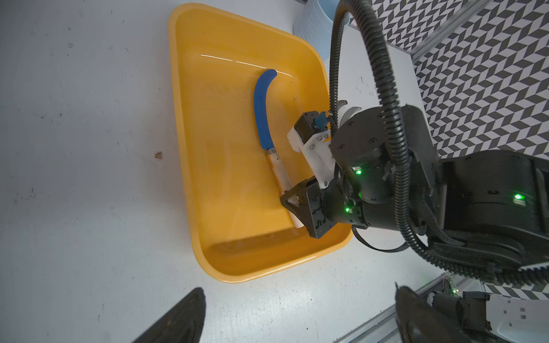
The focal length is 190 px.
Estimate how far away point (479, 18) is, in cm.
58.2
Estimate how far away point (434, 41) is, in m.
0.671
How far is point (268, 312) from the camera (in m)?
0.297
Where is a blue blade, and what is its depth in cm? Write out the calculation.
Location: (267, 76)
Opposite edges: (262, 148), (265, 70)
Span in the image = √((265 - 262)² + (148 - 70)²) = 78 px
Physical span ≈ 14.6 cm
Distance from the camera = focal length · physical span / span in the image = 190 · 14.6 / 78 = 35.6 cm
